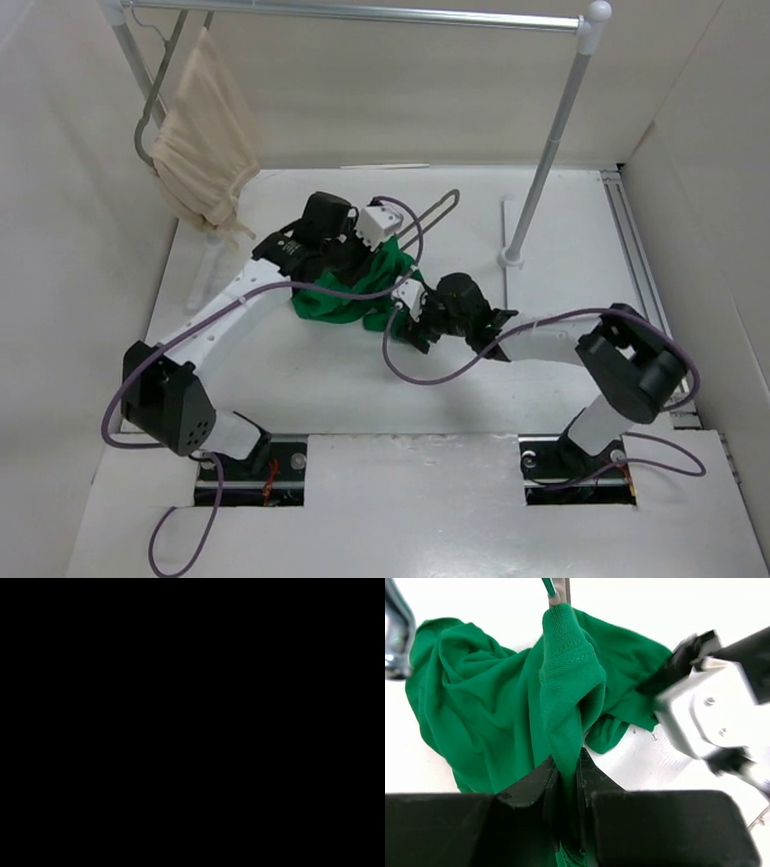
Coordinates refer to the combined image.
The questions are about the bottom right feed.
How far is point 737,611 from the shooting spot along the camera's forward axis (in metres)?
0.308

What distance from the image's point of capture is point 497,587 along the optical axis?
1.064ft

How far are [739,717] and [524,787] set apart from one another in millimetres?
115

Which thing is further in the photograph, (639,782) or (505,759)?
(639,782)

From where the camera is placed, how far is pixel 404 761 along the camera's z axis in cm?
35.0

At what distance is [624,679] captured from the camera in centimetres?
27.8

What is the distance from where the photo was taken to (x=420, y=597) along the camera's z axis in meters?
0.331

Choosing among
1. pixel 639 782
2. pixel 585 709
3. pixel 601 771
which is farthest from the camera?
pixel 639 782

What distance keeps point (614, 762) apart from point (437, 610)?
0.332 metres

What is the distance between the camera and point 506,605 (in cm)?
32.5

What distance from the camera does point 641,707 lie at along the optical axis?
0.287 metres

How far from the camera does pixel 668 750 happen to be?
0.326 meters

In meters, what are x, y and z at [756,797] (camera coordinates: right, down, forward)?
(0.246, 0.099, 0.323)

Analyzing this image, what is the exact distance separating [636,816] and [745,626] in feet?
1.239

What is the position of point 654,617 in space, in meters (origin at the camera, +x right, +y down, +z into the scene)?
(0.101, -0.146, 0.315)

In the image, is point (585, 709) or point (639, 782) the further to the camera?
point (639, 782)
